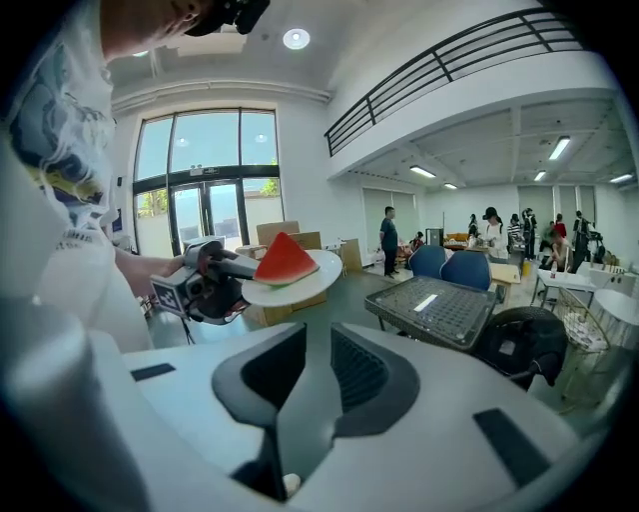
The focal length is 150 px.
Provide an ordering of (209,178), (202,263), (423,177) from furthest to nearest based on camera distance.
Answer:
(423,177) > (209,178) > (202,263)

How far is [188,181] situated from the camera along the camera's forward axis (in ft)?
8.274

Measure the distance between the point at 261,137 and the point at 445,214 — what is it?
24.384 ft

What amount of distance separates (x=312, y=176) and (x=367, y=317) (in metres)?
3.405

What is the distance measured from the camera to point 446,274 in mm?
1106

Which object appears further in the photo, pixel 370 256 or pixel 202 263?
pixel 370 256

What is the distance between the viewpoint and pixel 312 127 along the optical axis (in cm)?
344.5

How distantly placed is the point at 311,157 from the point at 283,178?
965 millimetres

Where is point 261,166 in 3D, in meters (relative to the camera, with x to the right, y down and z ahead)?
(-1.387, -2.042, 3.241)

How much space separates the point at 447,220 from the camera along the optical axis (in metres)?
5.331

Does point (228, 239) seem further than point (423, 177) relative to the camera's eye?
No

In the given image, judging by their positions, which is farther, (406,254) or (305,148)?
(406,254)

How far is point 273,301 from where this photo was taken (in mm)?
166

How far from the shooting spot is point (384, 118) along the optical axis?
6.142 ft

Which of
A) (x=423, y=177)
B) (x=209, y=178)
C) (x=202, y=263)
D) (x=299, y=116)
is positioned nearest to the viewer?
(x=202, y=263)

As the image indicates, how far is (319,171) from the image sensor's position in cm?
368.2

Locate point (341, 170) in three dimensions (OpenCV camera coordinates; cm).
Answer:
(53.6, -185.4, 321.4)

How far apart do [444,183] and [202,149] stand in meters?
7.582

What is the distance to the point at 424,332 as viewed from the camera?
515mm

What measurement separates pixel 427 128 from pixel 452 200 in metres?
5.458

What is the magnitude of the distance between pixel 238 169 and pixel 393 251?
4288 millimetres

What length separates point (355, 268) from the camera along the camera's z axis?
4.284 meters

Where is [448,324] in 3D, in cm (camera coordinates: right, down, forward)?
(58.6, 33.0, 51.6)
